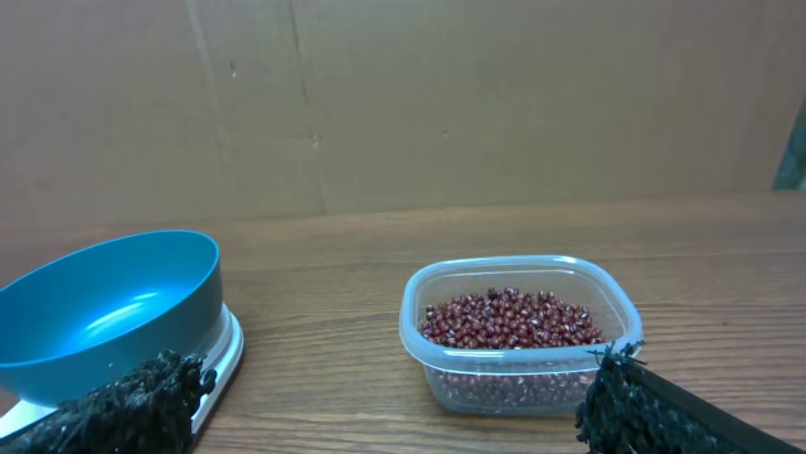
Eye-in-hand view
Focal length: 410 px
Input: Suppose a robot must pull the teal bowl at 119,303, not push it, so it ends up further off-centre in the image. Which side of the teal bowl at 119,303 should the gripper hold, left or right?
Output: Left.
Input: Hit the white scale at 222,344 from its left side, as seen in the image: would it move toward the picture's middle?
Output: Yes.
